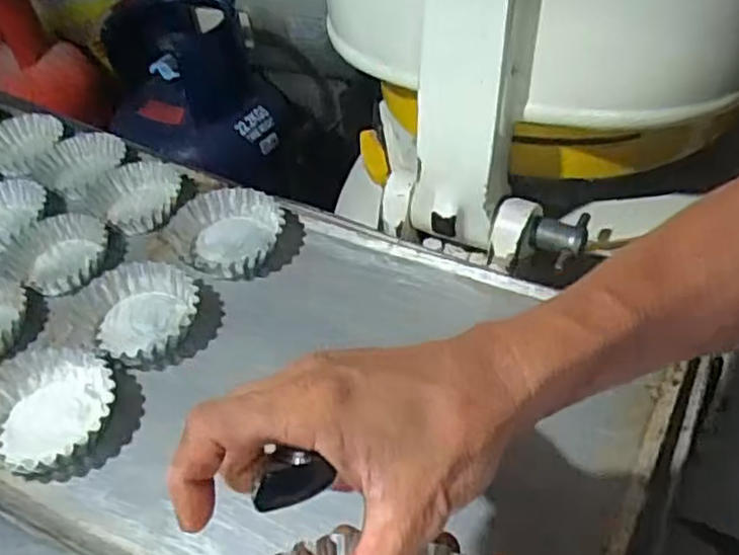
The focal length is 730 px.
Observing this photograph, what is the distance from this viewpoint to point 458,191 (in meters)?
0.668

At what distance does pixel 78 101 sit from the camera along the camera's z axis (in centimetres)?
136.8

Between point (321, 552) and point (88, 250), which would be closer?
point (321, 552)

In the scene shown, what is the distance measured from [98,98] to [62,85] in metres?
0.080

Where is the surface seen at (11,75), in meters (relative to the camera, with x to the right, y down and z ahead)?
(-0.663, -0.374, 1.355)

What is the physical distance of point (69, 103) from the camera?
1.373 metres

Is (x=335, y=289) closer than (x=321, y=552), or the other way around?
(x=321, y=552)

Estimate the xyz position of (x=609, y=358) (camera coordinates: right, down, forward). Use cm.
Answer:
(10.1, 3.4, 30.7)

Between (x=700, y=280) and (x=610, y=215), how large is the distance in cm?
41.9

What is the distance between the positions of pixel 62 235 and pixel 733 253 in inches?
25.85

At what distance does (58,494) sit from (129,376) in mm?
103

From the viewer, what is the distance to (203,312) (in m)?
0.611

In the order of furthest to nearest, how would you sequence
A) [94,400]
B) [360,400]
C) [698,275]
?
[94,400]
[698,275]
[360,400]

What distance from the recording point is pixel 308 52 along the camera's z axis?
58.52 inches

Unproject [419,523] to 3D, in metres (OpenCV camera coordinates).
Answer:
(0.018, 0.090, 0.268)

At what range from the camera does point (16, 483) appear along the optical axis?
50.0 centimetres

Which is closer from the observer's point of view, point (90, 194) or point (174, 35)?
point (90, 194)

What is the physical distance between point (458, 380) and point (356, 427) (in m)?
0.046

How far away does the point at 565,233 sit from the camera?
2.157 ft

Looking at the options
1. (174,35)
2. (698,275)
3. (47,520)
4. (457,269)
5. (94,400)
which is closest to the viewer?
(698,275)

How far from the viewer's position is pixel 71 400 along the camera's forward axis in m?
0.548

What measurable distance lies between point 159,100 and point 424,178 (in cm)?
70.4

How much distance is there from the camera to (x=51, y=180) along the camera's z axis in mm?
817
